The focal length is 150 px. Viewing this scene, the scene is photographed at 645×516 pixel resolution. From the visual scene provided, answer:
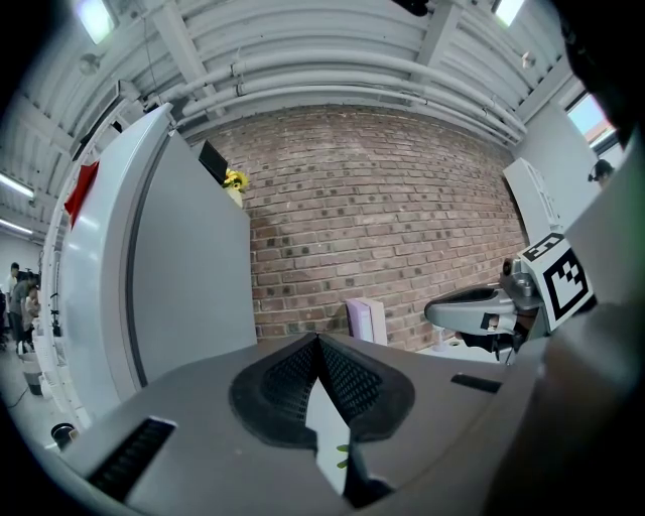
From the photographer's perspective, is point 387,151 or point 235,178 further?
point 387,151

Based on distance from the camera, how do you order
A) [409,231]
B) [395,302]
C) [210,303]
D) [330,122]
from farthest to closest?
[330,122]
[409,231]
[395,302]
[210,303]

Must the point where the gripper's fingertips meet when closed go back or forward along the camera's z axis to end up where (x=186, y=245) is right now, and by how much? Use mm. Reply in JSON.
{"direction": "forward", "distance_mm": 167}

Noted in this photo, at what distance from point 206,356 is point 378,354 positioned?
1.337ft

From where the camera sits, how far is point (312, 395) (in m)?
0.45

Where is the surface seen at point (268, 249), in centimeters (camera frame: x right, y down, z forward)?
(-25.9, -4.1, 71.8)

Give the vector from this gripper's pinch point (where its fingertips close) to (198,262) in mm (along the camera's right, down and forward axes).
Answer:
(-308, -42, 200)

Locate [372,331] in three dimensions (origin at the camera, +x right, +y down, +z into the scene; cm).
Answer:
(15.2, 22.0, 41.7)

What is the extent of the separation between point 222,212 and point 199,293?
271mm

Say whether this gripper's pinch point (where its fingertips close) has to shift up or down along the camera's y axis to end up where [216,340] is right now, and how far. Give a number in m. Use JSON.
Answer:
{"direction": "down", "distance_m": 0.165}

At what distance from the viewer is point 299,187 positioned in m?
0.78

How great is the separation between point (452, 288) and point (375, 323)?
63.5 centimetres

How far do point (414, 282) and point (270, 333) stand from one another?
74.7 cm

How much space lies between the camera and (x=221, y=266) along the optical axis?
41.0 cm

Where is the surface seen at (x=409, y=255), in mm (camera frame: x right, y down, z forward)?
(455, -12, 722)

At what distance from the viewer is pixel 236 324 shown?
1.452 ft

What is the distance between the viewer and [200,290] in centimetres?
30.5

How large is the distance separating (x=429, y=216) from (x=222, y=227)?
1021 mm

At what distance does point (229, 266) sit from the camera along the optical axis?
18.00 inches

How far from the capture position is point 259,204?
0.76 m

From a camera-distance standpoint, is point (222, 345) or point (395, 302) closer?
point (222, 345)

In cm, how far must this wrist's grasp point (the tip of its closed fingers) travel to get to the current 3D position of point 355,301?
48.9

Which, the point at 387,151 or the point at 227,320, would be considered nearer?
the point at 227,320

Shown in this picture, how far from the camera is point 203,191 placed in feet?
1.09

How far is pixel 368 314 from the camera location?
0.42m

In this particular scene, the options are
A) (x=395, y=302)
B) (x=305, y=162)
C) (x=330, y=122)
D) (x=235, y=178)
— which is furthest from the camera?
(x=330, y=122)

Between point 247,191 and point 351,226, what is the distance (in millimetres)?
612
